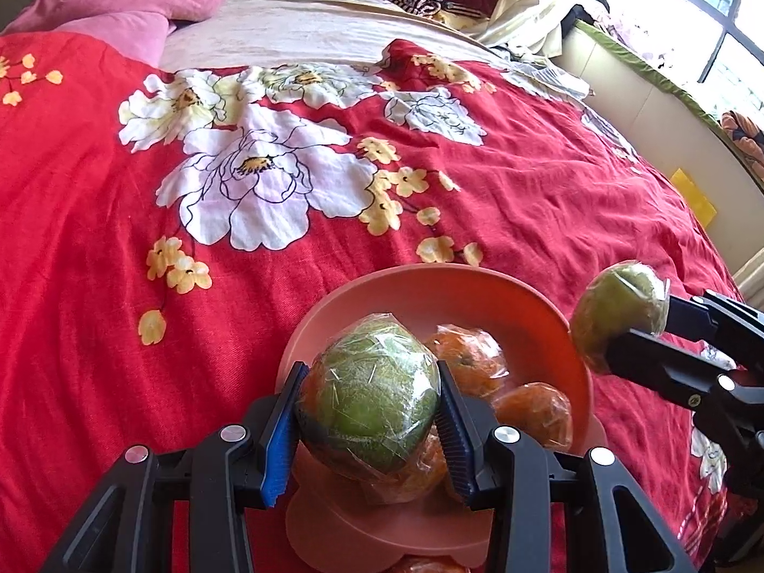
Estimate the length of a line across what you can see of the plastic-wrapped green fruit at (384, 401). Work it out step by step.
Actual size ≈ 4.0 cm
Edges: (305, 378), (434, 416)
Size in pixels = √((434 - 305)² + (416 - 378)²) = 134 px
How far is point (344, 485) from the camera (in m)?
0.114
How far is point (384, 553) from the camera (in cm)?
9.8
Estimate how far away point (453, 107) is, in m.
0.303
